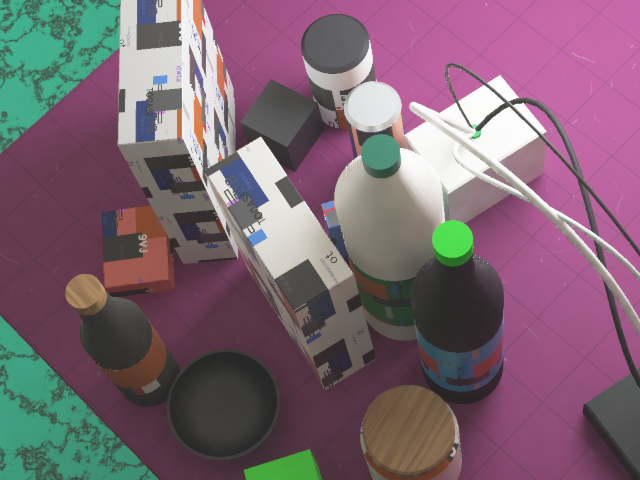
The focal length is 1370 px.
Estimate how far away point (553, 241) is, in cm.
133.0
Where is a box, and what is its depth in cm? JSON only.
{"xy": [136, 253], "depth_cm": 134.7}
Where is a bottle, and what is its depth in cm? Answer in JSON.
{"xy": [388, 228], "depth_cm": 108.6}
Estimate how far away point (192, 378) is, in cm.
130.3
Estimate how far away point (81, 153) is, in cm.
143.2
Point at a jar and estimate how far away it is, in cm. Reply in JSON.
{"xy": [411, 436], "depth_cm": 115.2}
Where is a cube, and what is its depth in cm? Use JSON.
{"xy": [284, 123], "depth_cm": 135.3}
